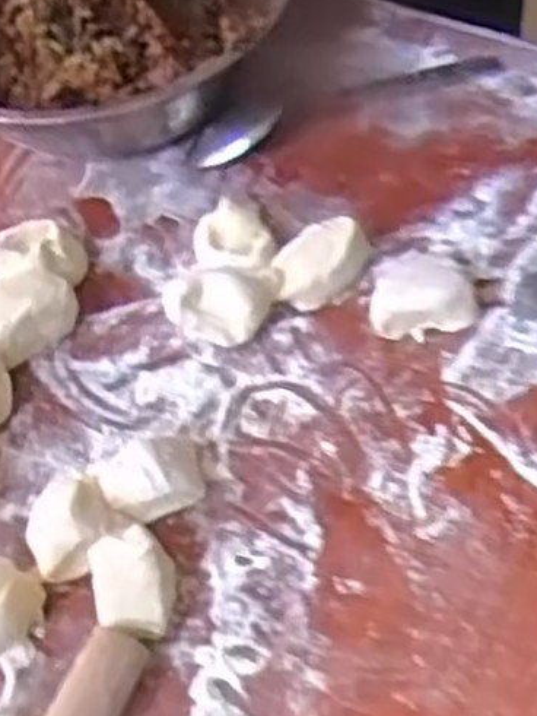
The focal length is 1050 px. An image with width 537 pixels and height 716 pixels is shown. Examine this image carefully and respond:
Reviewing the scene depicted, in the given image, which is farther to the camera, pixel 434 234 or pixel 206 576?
pixel 434 234

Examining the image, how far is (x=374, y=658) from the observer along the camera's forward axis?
1.469ft

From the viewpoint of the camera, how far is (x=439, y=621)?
45.3 cm

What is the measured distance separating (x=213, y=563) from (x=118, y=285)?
0.181 meters

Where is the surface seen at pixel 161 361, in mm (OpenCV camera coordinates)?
(-55, 3, 558)

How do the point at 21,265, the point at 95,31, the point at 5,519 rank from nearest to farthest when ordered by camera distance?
the point at 5,519 → the point at 21,265 → the point at 95,31

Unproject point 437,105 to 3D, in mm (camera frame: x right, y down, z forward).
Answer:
(102, -151, 643)

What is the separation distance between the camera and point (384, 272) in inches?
22.59

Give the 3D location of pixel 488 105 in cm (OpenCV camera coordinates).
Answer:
(13.2, -15.1, 63.9)

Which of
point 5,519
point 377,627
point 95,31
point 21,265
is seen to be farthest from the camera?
point 95,31

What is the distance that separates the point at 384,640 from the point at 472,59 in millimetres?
378

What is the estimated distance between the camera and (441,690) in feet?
1.425

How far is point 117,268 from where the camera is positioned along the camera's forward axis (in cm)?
60.0

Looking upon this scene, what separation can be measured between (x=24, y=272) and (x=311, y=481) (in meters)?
0.195

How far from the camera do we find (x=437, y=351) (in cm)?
53.7

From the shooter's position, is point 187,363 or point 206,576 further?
point 187,363

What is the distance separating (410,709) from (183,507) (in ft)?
0.472

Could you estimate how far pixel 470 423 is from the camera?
0.509 metres

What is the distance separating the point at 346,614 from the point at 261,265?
19.3 cm

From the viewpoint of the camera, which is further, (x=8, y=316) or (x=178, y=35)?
(x=178, y=35)

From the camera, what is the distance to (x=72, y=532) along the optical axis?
1.543 feet

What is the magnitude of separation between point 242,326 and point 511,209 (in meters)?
0.168

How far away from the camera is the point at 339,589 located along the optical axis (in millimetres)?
469
